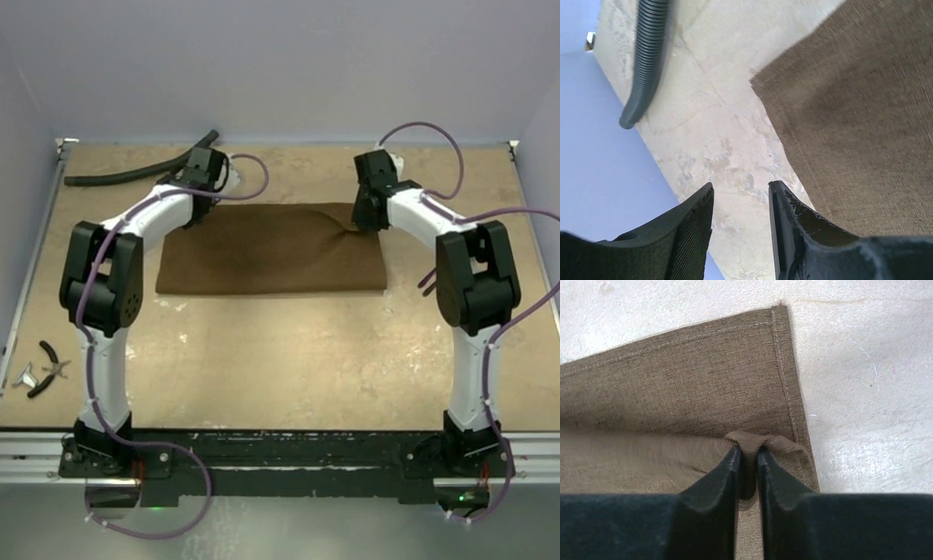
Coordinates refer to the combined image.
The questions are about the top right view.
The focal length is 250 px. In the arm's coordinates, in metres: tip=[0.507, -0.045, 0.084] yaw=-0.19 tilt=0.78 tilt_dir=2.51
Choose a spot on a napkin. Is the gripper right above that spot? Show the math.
Napkin: at (904, 116)
Spot straight below the gripper: (804, 144)
Error right in the picture ≈ 0.059 m
Error up in the picture ≈ 0.040 m
Picture right, in the arm's axes = (cos(yaw), sin(yaw)) = (cos(-0.19), sin(-0.19)) = (0.982, -0.189)
Picture up, in the arm's axes = (-sin(yaw), cos(yaw)) = (0.189, 0.982)
Move = error right × picture right + error up × picture up = 0.059 × (0.982, -0.189) + 0.040 × (0.189, 0.982) = (0.065, 0.028) m
Goal = tip + move = (0.507, -0.045) + (0.065, 0.028) = (0.572, -0.017) m
Length of the move = √(0.065² + 0.028²) = 0.071 m
Lined up (within 0.02 m)? 0.071 ≥ 0.02, so no
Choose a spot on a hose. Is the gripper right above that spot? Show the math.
Hose: at (647, 58)
Spot straight below the gripper: (804, 144)
Error right in the picture ≈ -0.163 m
Error up in the picture ≈ 0.044 m
Picture right, in the arm's axes = (cos(yaw), sin(yaw)) = (cos(-0.19), sin(-0.19)) = (0.982, -0.189)
Picture up, in the arm's axes = (-sin(yaw), cos(yaw)) = (0.189, 0.982)
Move = error right × picture right + error up × picture up = -0.163 × (0.982, -0.189) + 0.044 × (0.189, 0.982) = (-0.152, 0.074) m
Goal = tip + move = (0.507, -0.045) + (-0.152, 0.074) = (0.355, 0.029) m
Length of the move = √((-0.152)² + 0.074²) = 0.169 m
Lined up (within 0.02 m)? 0.169 ≥ 0.02, so no
